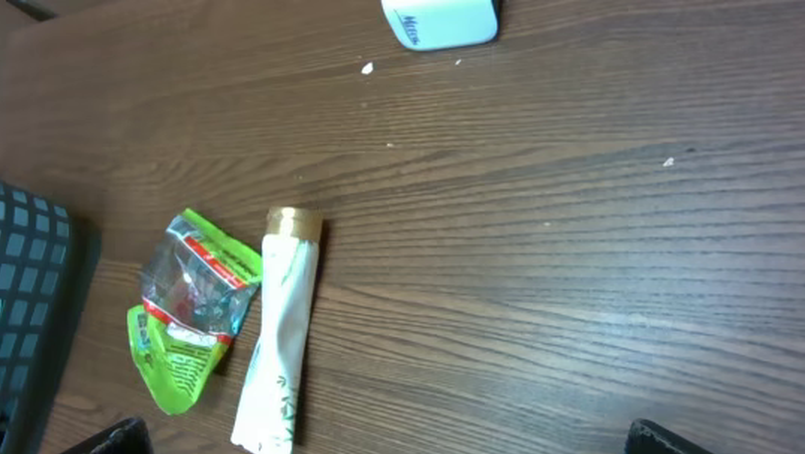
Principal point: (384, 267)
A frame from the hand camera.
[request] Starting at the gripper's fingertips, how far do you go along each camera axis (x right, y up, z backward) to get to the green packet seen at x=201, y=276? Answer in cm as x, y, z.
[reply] (-17.4, 2.6, -36.5)
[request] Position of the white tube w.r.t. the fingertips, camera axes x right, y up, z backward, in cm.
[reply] (-10.0, -9.8, -30.7)
